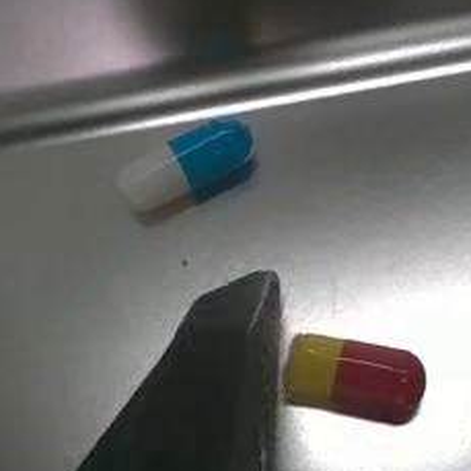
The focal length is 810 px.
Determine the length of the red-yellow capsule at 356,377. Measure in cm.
1.7 cm.
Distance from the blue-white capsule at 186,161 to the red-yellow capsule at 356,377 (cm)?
3.7 cm.
